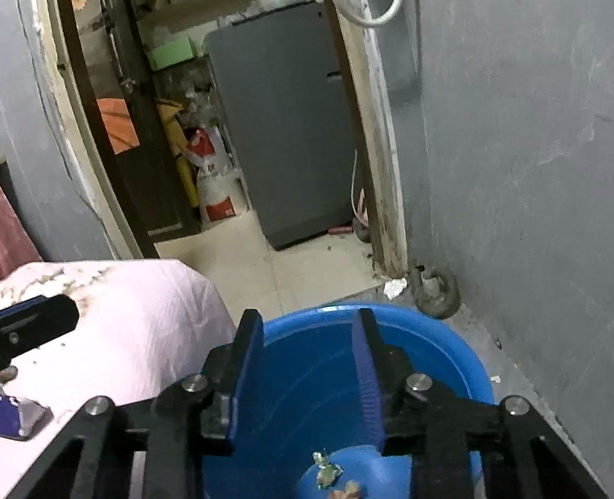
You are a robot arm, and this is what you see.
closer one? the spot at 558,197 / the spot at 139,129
the spot at 558,197
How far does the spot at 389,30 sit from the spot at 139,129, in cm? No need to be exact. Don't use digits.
one hundred twenty centimetres
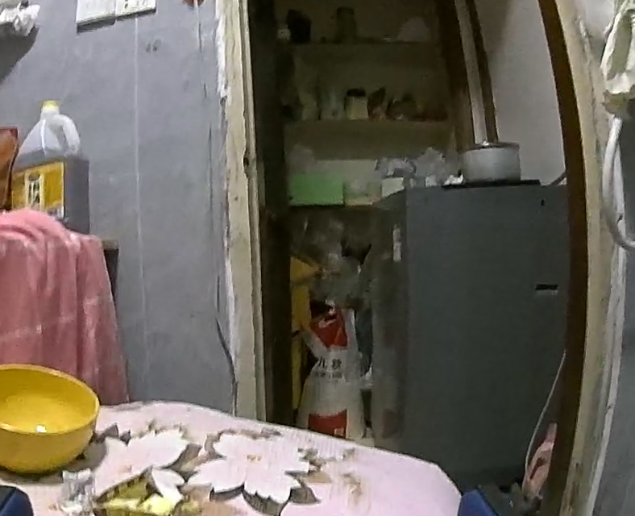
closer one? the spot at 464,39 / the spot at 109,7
the spot at 109,7
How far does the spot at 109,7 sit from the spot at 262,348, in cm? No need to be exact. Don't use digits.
seventy-six centimetres
